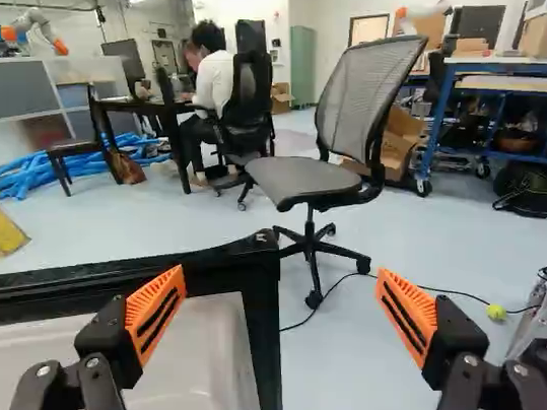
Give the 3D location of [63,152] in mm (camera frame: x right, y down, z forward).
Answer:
(-2016, -495, 2397)

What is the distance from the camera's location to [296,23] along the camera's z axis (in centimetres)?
600.2

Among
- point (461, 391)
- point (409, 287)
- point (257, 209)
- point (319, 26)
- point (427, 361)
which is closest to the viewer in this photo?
point (461, 391)

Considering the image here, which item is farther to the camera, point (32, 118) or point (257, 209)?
point (32, 118)

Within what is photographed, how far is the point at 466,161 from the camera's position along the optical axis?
2.56 m

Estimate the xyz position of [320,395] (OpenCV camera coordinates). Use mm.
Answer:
(156, 640, 762)

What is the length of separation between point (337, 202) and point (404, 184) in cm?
158.0

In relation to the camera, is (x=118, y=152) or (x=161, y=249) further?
(x=118, y=152)

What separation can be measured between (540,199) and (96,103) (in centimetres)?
377.3

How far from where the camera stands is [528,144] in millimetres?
1641

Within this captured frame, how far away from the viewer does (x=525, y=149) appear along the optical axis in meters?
1.67

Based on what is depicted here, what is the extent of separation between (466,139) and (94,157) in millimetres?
3792

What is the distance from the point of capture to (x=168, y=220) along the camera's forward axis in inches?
73.92

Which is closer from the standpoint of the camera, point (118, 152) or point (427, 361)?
point (427, 361)

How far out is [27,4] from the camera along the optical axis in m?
5.15

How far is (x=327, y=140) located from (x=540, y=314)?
102.7 cm

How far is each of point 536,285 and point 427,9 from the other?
4.42 meters

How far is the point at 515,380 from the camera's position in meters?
0.09

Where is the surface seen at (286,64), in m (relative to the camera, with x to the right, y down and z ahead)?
(0.330, -3.437, 6.196)

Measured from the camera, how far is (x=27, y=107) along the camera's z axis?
2725 millimetres

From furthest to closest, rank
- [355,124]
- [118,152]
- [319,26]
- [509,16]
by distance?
[319,26] → [509,16] → [118,152] → [355,124]

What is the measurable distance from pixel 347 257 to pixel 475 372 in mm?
1361

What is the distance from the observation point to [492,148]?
1.78 meters
